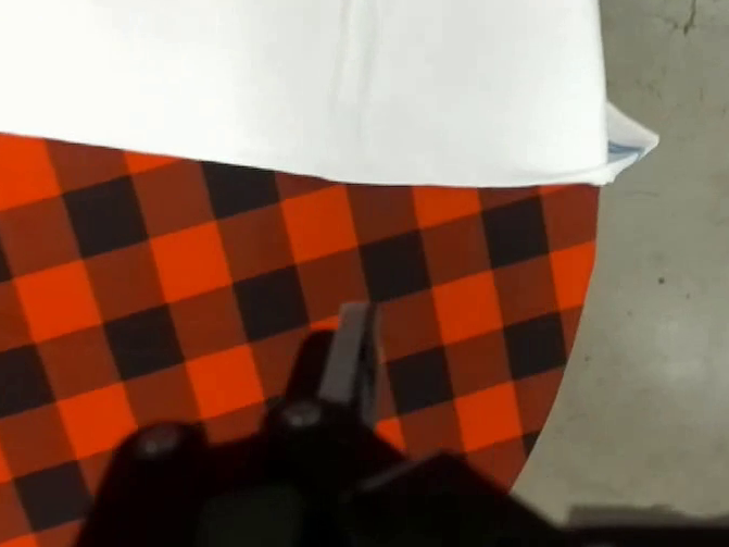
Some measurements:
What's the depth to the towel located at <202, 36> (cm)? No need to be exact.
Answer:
Looks like 45 cm.
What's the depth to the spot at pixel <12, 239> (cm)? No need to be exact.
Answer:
Looks like 47 cm.
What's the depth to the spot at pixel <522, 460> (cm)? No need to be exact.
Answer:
Looks like 54 cm.
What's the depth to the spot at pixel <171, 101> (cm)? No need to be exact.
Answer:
Looks like 46 cm.
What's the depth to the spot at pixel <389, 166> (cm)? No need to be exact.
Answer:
Looks like 48 cm.
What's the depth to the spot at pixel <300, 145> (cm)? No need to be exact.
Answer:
Looks like 47 cm.
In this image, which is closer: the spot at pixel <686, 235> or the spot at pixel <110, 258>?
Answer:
The spot at pixel <110, 258> is closer to the camera.
